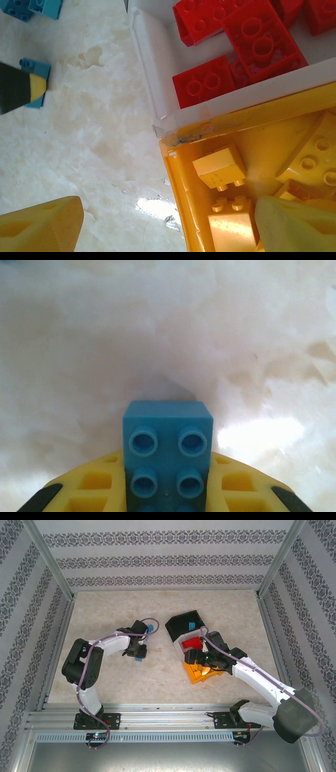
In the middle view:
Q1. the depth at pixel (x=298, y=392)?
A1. About 94mm.

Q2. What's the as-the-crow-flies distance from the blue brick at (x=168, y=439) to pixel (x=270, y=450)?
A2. About 60mm.

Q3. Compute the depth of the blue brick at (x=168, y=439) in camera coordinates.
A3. About 71mm.

